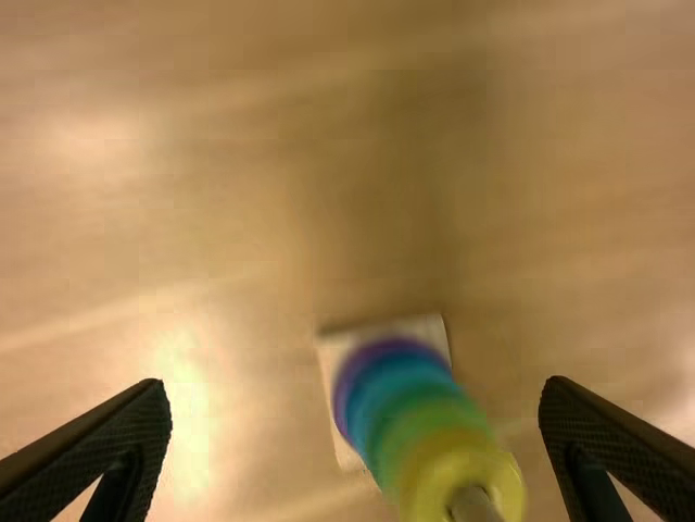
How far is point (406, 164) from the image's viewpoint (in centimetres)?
28.7

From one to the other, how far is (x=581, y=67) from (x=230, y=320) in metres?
0.303

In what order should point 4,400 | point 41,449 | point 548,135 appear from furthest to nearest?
point 548,135
point 4,400
point 41,449

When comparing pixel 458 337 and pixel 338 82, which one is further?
pixel 458 337

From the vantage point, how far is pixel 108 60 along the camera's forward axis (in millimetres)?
256

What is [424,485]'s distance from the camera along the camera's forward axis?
0.154 m

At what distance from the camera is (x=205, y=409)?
0.275m

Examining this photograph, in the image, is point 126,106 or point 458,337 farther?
point 458,337

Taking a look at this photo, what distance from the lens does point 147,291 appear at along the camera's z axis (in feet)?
0.872

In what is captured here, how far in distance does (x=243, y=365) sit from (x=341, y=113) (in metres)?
0.177

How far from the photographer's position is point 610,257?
0.314 meters

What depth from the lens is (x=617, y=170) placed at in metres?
0.311

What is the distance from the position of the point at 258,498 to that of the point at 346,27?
31.7 cm

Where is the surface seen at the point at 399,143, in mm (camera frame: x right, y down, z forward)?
(32, -78, 285)

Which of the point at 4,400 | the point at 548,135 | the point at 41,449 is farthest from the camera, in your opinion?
the point at 548,135

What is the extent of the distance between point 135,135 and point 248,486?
9.36 inches

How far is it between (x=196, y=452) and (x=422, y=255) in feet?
0.652

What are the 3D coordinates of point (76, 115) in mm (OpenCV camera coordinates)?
(-166, -87, 255)

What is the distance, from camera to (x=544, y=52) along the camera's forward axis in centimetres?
29.8

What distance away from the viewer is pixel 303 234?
10.98 inches

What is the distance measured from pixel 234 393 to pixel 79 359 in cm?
9.7

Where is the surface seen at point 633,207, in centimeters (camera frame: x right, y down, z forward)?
(21.1, -3.9, 31.5)
